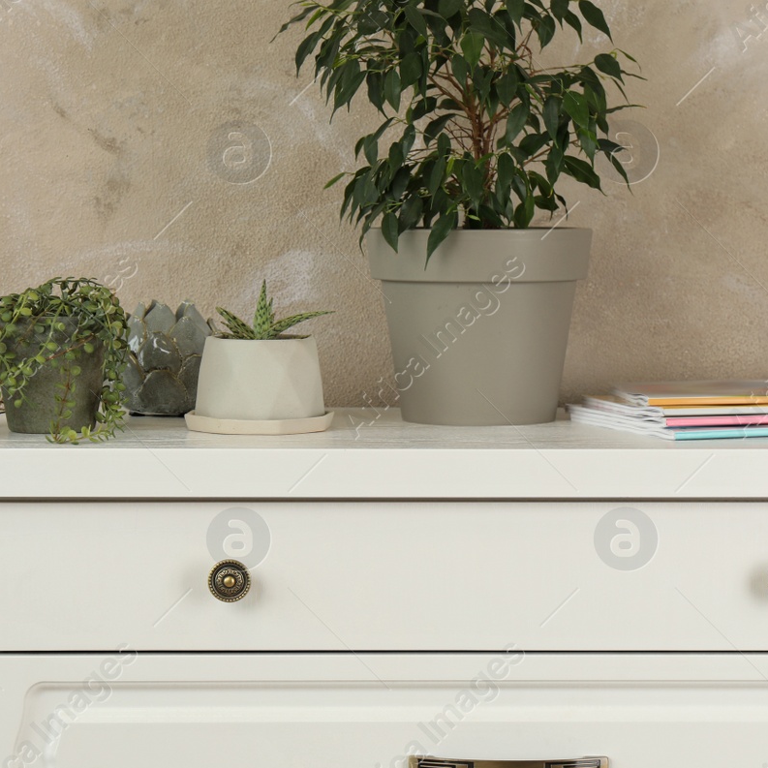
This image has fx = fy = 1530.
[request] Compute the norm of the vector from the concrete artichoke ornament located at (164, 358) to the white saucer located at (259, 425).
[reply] about 16 cm
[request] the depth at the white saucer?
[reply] about 124 cm
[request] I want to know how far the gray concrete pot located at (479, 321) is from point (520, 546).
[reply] about 20 cm
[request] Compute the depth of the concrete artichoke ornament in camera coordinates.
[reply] about 136 cm
